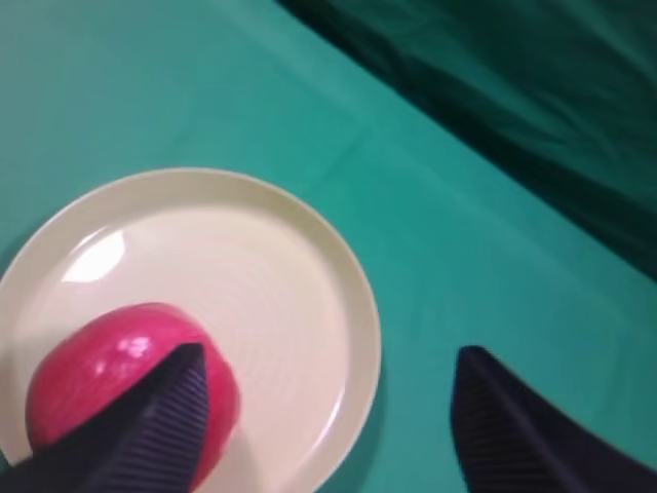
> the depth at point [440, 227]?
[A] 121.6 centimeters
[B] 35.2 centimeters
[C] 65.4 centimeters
B
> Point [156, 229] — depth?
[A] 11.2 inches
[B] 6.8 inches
A
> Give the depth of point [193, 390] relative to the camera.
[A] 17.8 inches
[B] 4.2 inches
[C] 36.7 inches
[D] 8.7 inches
B
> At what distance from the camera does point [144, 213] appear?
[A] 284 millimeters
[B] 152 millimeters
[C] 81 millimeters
A
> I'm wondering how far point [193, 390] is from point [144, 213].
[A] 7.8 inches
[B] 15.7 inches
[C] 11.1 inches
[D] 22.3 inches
A
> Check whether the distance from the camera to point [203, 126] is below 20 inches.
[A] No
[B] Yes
B
